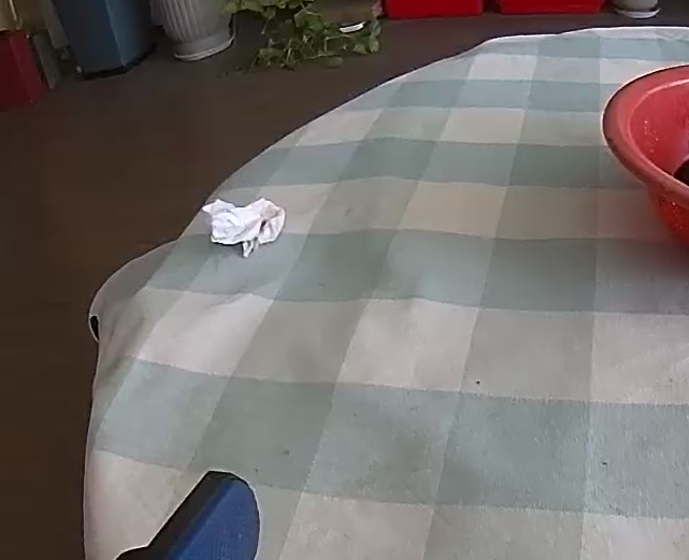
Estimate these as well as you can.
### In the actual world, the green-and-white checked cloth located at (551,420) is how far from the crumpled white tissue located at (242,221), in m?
0.208

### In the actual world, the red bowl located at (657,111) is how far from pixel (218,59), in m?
2.128

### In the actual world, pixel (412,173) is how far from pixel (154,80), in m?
2.116

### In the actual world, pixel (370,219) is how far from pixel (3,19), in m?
2.976

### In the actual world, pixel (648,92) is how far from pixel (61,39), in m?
2.829

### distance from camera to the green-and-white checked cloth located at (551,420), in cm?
24.7

